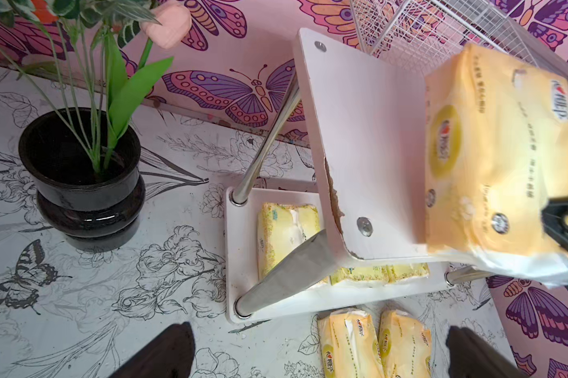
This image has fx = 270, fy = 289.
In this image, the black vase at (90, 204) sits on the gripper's left.
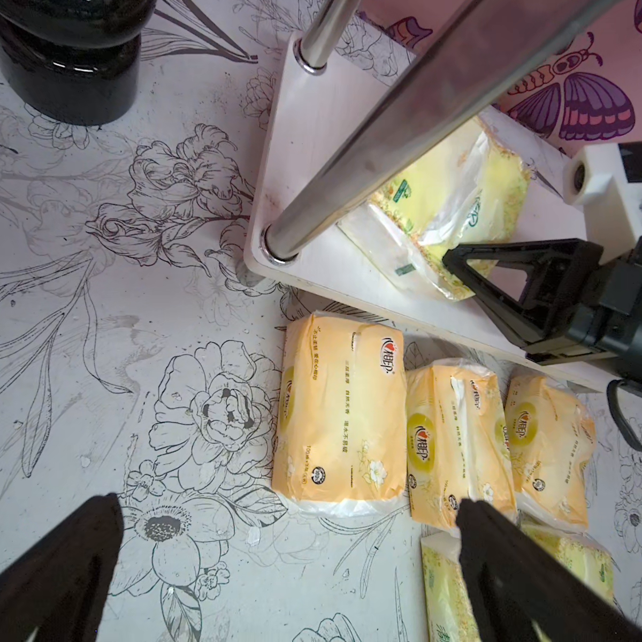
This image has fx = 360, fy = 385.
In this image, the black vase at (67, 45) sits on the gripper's left.
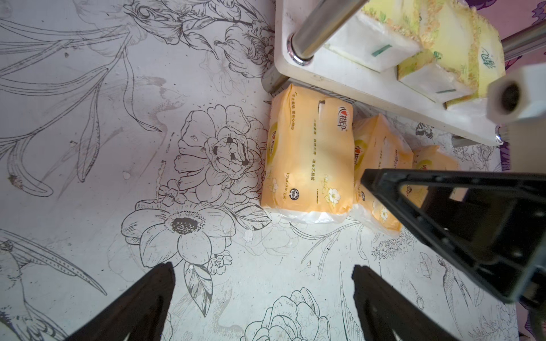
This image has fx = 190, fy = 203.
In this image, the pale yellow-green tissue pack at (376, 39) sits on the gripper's right.
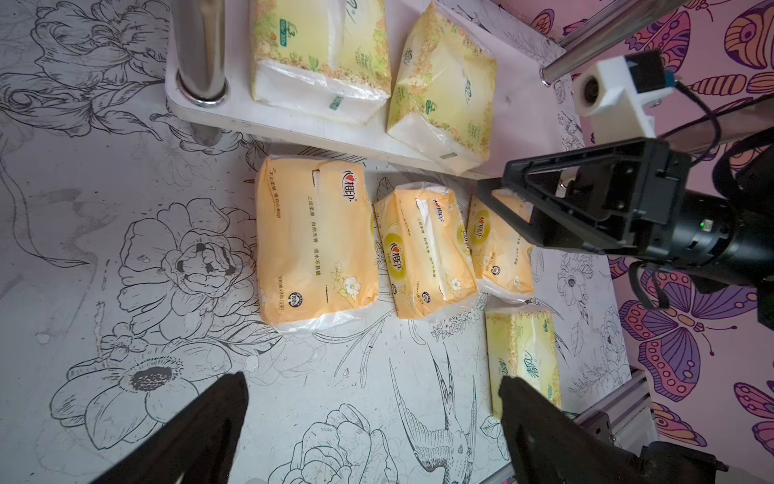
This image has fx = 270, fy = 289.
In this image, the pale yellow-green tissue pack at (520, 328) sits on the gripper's right.
